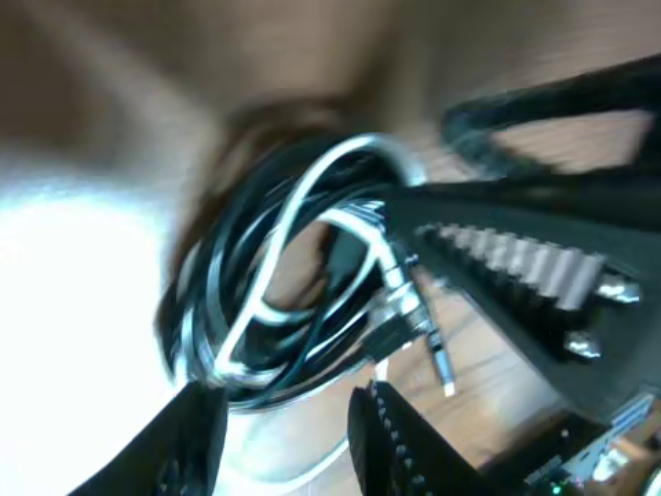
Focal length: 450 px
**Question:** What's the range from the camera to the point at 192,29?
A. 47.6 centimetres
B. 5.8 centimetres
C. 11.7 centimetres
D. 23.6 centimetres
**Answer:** C.

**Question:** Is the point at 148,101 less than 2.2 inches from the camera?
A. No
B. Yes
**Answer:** A.

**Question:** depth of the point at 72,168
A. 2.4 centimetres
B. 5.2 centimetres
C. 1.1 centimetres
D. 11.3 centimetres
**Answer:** D.

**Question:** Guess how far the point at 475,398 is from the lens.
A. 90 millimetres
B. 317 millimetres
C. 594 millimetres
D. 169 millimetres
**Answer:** B.

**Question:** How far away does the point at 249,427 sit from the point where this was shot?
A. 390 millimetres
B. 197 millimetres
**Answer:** B.

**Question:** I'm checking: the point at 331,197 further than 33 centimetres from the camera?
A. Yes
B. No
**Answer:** B.

